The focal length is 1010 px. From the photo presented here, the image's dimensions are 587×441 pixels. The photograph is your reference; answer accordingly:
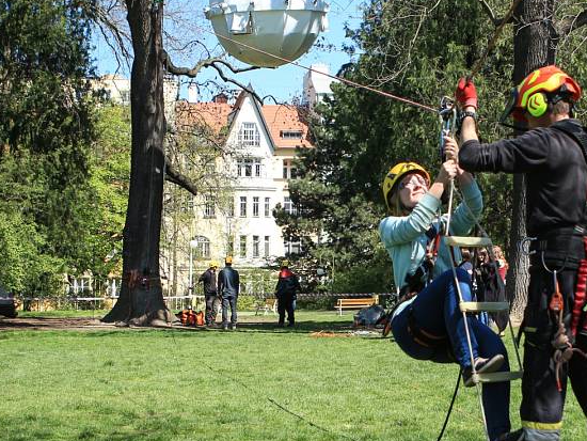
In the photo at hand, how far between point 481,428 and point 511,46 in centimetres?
1929

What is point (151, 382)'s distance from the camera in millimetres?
11921

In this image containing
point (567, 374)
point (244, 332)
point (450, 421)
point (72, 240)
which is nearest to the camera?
point (567, 374)

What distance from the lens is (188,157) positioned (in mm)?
38973

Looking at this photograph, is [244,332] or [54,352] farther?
[244,332]

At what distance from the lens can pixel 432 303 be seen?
224 inches

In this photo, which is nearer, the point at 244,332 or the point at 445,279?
the point at 445,279

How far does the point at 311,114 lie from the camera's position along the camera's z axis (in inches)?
2304

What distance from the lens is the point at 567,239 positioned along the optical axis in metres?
5.14

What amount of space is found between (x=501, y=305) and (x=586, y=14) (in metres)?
15.2

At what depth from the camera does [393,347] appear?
60.0 feet

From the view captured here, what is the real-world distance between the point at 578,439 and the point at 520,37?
1415cm

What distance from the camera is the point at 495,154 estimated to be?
512 cm

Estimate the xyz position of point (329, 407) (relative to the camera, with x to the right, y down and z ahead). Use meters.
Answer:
(0.34, 1.78, 9.63)

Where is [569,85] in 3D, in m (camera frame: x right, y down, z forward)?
(1.49, -0.73, 5.42)

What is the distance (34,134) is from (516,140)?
25.0 m

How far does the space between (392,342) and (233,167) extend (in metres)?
60.1

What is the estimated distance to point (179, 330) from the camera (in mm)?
24851

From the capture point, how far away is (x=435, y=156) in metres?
25.0

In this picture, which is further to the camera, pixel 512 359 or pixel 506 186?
pixel 506 186

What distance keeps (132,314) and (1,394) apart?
15.9 metres

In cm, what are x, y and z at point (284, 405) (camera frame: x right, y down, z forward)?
(-9, 178, 979)

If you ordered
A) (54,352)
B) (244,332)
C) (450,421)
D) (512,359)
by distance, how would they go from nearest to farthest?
(450,421), (512,359), (54,352), (244,332)
